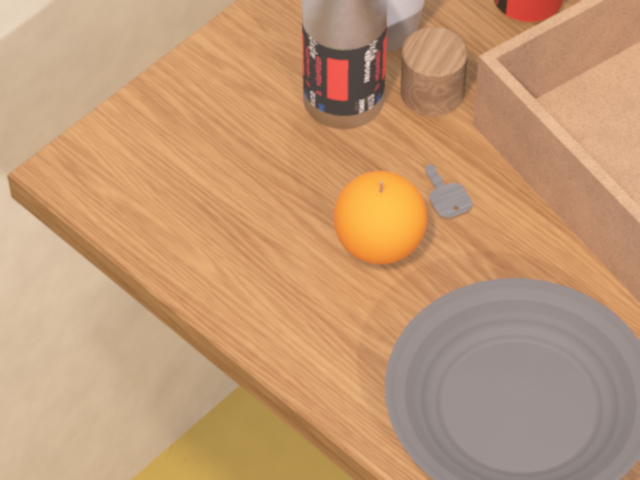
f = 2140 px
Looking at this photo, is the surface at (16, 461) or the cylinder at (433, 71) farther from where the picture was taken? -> The surface at (16, 461)
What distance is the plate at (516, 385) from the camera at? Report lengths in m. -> 1.40 metres
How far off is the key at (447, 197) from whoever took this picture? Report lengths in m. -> 1.49 metres
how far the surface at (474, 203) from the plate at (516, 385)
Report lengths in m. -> 0.15 metres
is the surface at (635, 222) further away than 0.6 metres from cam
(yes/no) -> Yes
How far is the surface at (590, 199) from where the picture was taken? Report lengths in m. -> 1.44 metres
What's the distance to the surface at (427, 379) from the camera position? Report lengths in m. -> 1.40 metres
